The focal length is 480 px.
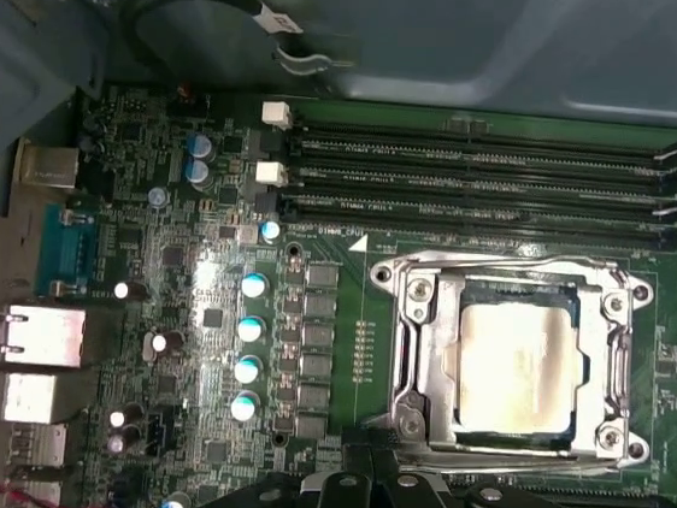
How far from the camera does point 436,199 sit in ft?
0.569

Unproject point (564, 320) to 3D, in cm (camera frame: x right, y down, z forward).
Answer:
(7.9, 2.3, 16.5)

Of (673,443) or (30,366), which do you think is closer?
(30,366)

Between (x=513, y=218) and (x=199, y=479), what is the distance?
0.481ft

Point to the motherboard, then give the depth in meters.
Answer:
(196, 270), 0.172 meters

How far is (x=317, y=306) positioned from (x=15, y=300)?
0.095 meters

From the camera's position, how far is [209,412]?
0.167m

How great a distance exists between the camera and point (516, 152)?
6.91 inches

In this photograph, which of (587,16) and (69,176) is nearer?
(587,16)

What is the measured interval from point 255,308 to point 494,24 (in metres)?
0.117

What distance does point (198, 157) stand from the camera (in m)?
0.167

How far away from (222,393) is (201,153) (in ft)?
0.278

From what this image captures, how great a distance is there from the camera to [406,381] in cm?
16.4

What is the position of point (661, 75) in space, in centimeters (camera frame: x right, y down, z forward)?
(10.1, -5.6, 14.8)

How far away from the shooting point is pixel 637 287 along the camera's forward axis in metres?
0.175

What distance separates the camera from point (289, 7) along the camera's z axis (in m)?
0.133

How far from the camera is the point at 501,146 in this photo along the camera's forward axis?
0.575ft

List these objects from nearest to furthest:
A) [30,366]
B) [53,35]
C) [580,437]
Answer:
[53,35]
[30,366]
[580,437]
